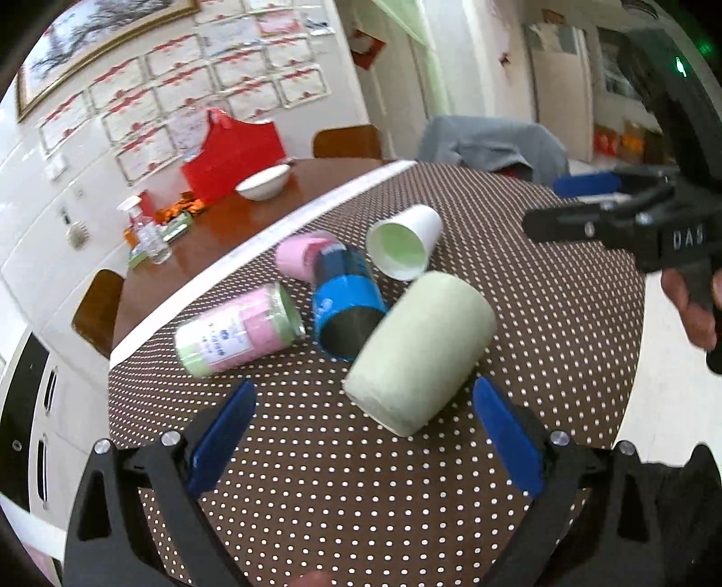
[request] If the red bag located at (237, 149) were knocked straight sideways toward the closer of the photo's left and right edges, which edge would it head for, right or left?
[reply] left
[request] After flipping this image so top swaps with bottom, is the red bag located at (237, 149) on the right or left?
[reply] left
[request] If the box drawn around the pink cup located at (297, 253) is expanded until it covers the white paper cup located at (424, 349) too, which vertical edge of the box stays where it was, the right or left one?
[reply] left
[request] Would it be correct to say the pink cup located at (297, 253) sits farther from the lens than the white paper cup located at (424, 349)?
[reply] yes
